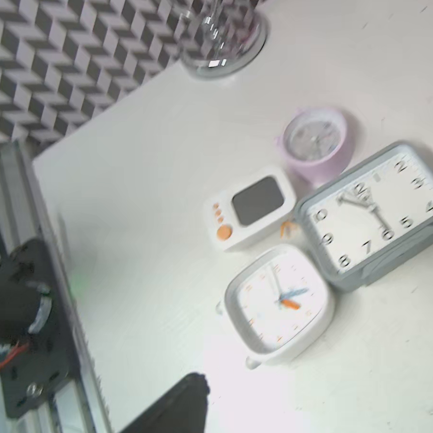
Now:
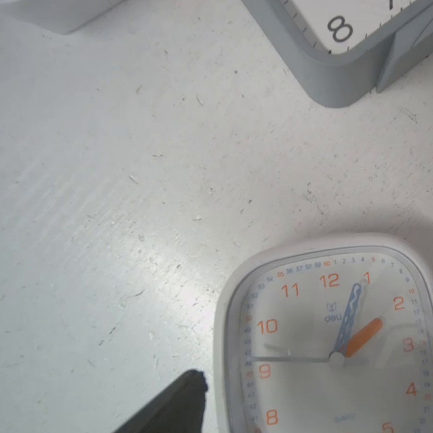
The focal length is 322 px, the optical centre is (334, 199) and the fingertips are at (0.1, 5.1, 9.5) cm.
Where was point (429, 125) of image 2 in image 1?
[391, 306]
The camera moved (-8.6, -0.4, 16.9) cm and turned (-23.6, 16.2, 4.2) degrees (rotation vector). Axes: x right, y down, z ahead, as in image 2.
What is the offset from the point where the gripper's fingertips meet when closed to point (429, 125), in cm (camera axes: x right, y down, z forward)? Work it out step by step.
Same point in image 1: (391, 306)
Lens distortion: small
With the camera's turn undone = (391, 306) rotated by (23.6, -16.2, -4.2) degrees = (300, 168)
Shift in x = 300 − 429 = -129 px
Pixels from centre = 300 − 334 = -34 px
Depth = (focal length × move right − pixels from centre × move ahead) ÷ shift = (322 × (-8.6) − (-34) × 16.9) ÷ (-129) = (-2769.2 − (-574.6)) ÷ (-129) = -2194.6 ÷ (-129) = 17.0 cm
Right of the camera ≈ 5.0 cm
Down from the camera ≈ -3.6 cm
Offset = (right, down, depth) − fingertips = (5.0, -3.6, 17.0) − (0.1, 5.1, 9.5) = (4.9, -8.7, 7.5) cm
Would the fingertips close on that exact spot? no
